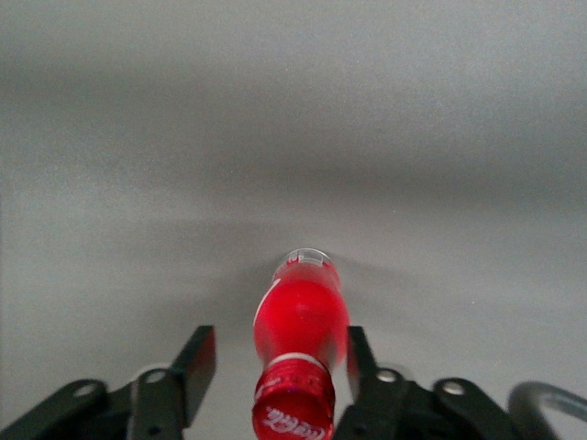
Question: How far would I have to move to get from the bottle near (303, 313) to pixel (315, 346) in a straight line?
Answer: About 2.0 centimetres.

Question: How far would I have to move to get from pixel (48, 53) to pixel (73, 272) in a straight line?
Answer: About 18.2 centimetres.

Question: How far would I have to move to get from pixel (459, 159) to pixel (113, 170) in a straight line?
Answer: About 28.1 centimetres.

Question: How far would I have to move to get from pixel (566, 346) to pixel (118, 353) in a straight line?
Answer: About 37.6 centimetres.

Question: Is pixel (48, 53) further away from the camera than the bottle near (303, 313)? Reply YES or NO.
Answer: YES.

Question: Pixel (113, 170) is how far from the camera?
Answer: About 29.0 centimetres.

